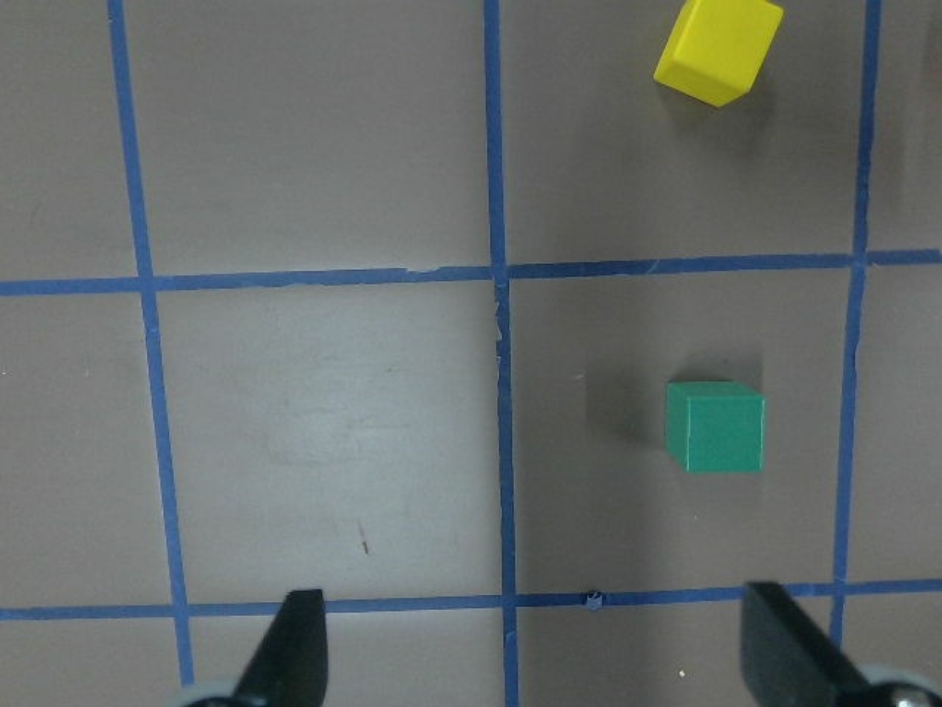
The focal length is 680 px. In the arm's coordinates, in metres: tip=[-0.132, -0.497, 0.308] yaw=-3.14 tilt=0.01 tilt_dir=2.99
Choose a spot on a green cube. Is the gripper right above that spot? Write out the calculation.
Green cube: pixel (714, 416)
Going straight down, the gripper lands at: (493, 387)
Offset right in the image ~ 0.136 m
Offset up in the image ~ -0.012 m
Image right, in the arm's axes = (cos(yaw), sin(yaw)) = (cos(-3.14), sin(-3.14)) = (-1.000, -0.002)
Image up, in the arm's axes = (-sin(yaw), cos(yaw)) = (0.002, -1.000)
Move = offset right * image right + offset up * image up = 0.136 * (-1.000, -0.002) + (-0.012) * (0.002, -1.000) = (-0.136, 0.012) m
New position = tip + move = (-0.132, -0.497) + (-0.136, 0.012) = (-0.268, -0.485) m
Distance to move = sqrt((-0.136)**2 + 0.012**2) = 0.137 m
Lined up (within 0.02 m)? 0.137 >= 0.02, so no
